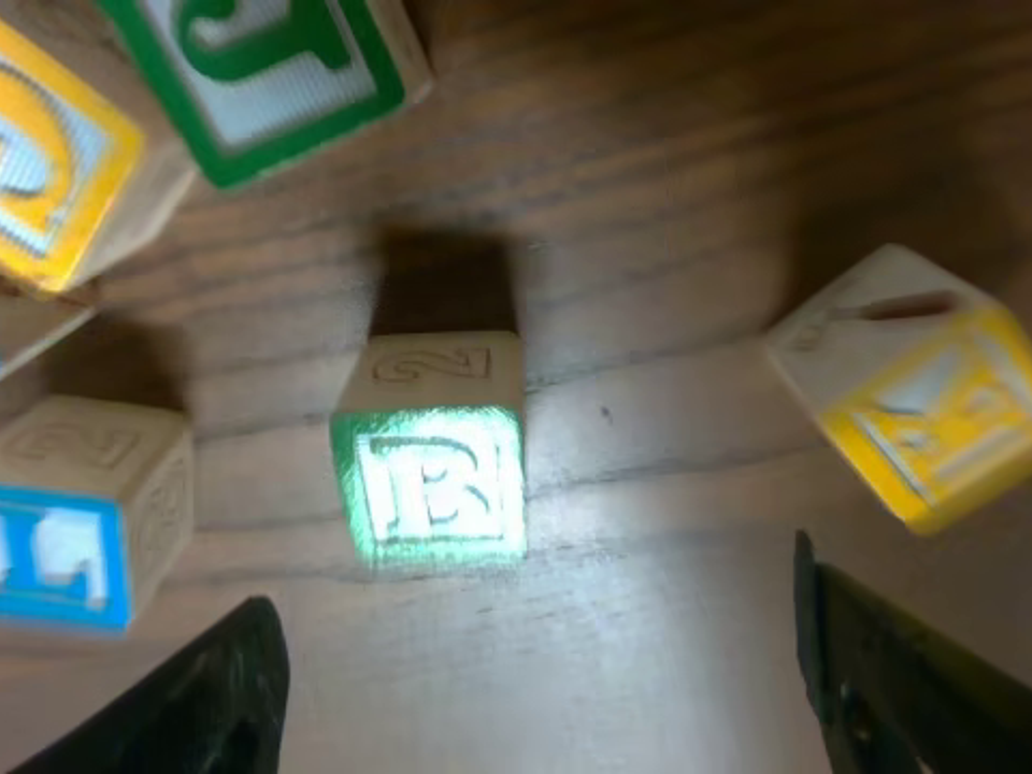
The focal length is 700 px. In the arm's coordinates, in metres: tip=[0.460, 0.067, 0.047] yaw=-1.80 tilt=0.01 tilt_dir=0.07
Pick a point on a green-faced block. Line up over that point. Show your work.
Green-faced block: at (428, 416)
Spot straight below the gripper: (520, 527)
Offset right in the picture ≈ -0.014 m
Offset up in the picture ≈ 0.021 m
Picture right, in the arm's axes = (cos(yaw), sin(yaw)) = (cos(-1.80), sin(-1.80)) = (-0.227, -0.974)
Picture up, in the arm's axes = (-sin(yaw), cos(yaw)) = (0.974, -0.227)
Move = offset right × picture right + offset up × picture up = -0.014 × (-0.227, -0.974) + 0.021 × (0.974, -0.227) = (0.024, 0.009) m
New position = tip + move = (0.460, 0.067) + (0.024, 0.009) = (0.484, 0.076) m
Length of the move = √(0.024² + 0.009²) = 0.026 m
Lined up already (within 0.02 m)? 0.026 ≥ 0.02, so no
